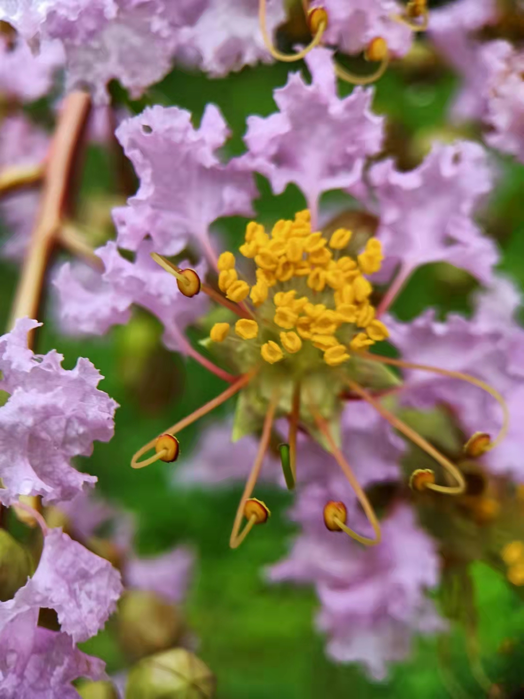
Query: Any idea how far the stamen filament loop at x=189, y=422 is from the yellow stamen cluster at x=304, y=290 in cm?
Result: 1.2
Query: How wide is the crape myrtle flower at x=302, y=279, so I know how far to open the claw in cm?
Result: 3.0
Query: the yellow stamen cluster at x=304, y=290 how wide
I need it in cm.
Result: 1.2
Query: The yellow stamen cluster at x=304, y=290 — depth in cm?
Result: 10.4
